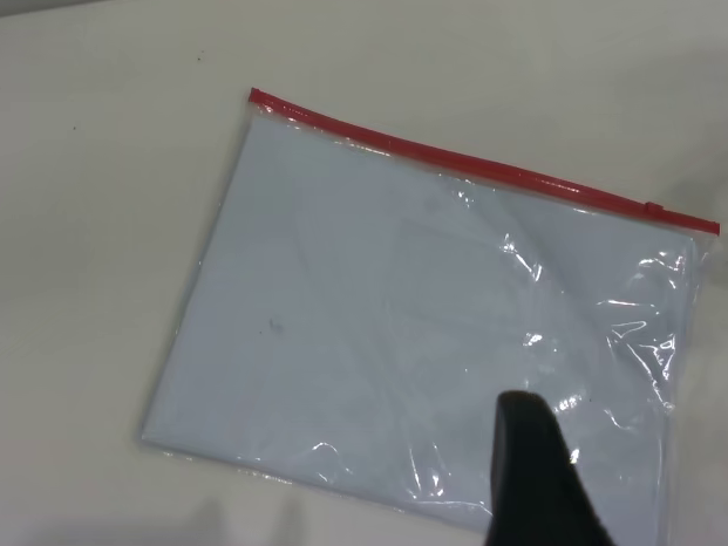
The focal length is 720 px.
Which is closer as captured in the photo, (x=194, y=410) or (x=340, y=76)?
(x=194, y=410)

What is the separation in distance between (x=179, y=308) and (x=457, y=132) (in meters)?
0.220

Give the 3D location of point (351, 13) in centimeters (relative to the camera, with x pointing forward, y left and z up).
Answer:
(51.0, 0.9, 18.3)

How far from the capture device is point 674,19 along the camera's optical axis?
574 mm

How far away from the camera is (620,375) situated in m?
0.461

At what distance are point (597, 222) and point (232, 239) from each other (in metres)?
0.246

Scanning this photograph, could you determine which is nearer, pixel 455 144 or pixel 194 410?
pixel 194 410

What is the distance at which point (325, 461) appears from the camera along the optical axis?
0.405 m

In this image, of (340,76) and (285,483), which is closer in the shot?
(285,483)

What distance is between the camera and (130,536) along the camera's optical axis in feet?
1.218

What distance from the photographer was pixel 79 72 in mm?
454

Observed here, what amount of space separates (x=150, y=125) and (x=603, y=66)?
330 millimetres

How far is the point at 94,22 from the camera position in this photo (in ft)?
1.539

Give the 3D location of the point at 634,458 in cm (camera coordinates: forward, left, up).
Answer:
(44.6, -16.8, -11.6)

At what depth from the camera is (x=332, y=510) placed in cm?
39.8

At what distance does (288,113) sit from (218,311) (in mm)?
143

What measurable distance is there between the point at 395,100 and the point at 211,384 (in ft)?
0.747

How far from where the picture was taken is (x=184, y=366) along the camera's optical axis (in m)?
0.406

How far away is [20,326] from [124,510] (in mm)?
114

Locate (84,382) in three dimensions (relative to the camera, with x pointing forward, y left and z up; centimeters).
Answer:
(39.2, 15.0, -5.9)

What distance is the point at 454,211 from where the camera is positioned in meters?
0.472
